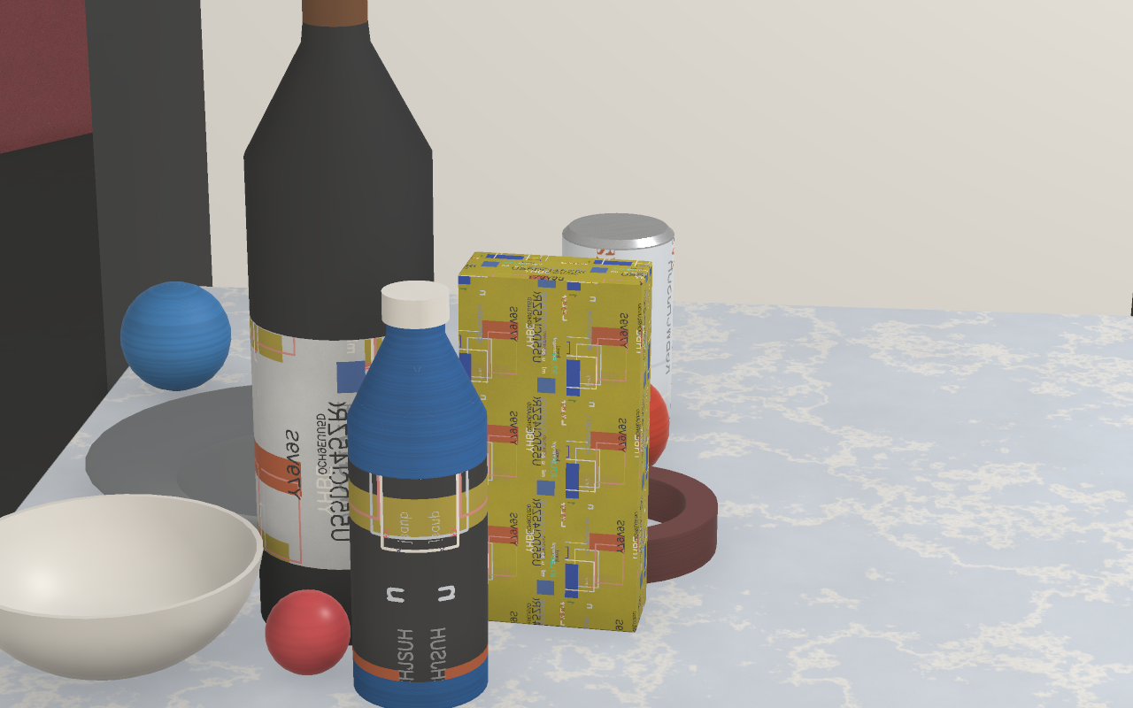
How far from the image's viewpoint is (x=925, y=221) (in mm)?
1755

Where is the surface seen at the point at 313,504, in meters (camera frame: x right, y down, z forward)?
(-0.119, 0.071, 1.133)

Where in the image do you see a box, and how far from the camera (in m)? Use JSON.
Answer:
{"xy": [562, 433], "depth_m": 1.143}

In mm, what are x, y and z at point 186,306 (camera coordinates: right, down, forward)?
(-232, -29, 1462)

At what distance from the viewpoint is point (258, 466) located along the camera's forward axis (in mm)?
1153

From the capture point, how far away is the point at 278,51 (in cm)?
175.5

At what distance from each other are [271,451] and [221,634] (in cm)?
9.8

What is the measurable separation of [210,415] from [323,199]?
1.208ft

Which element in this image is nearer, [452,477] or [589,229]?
[452,477]

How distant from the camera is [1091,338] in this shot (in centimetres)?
160.4

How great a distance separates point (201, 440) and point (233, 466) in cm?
4.3

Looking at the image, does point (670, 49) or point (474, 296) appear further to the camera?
point (670, 49)

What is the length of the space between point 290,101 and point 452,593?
0.23 m

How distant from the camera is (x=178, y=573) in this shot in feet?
3.90

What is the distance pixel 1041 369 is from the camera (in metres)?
1.54

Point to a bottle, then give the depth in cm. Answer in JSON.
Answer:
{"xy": [324, 281], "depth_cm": 109.5}

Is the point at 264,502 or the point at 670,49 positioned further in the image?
the point at 670,49

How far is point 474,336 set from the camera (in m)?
1.13

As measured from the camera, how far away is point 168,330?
145.5cm
